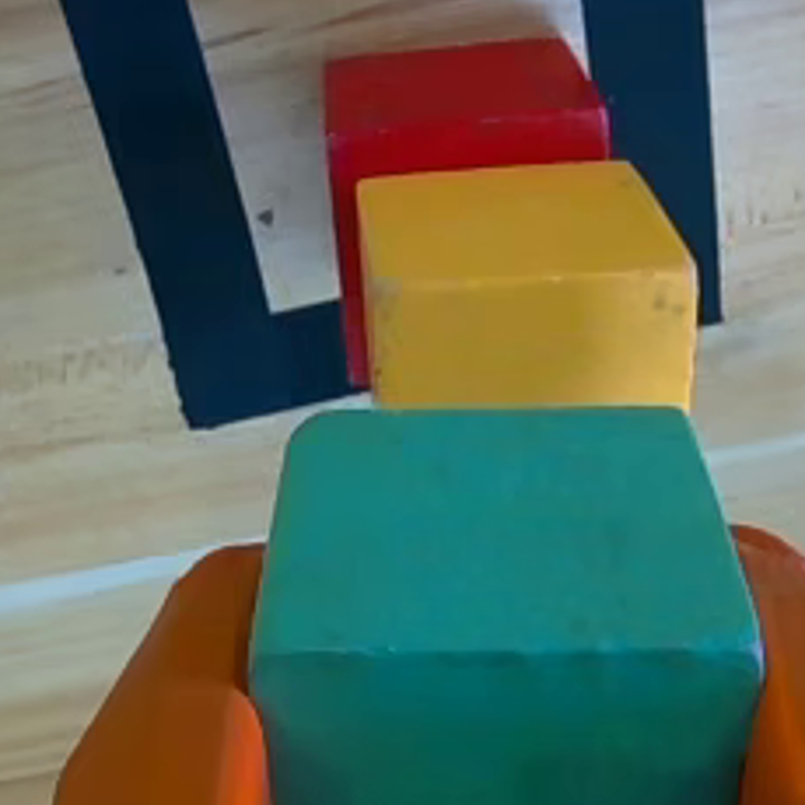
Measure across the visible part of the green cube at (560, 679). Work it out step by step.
Real span ≈ 4.1 cm
Opposite edges: (250, 679), (761, 679)
Apparent span = 761 - 250 = 511 px
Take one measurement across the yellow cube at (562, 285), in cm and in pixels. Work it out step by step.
Real span ≈ 3.9 cm
Opposite edges: (365, 285), (694, 285)
Apparent span = 694 - 365 = 329 px
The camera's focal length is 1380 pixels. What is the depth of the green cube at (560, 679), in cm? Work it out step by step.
Distance = focal length · real span / apparent span = 1380 · 4.1 / 511 = 11.1 cm
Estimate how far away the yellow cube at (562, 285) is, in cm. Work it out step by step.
Distance = focal length · real span / apparent span = 1380 · 3.9 / 329 = 16.4 cm
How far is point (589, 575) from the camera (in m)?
0.12
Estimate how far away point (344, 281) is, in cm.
20.7
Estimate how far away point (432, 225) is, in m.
0.18
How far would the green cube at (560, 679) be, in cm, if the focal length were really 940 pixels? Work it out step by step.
Distance = focal length · real span / apparent span = 940 · 4.1 / 511 = 7.5 cm
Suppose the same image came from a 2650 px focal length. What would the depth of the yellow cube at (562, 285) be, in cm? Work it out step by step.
Distance = focal length · real span / apparent span = 2650 · 3.9 / 329 = 31.4 cm
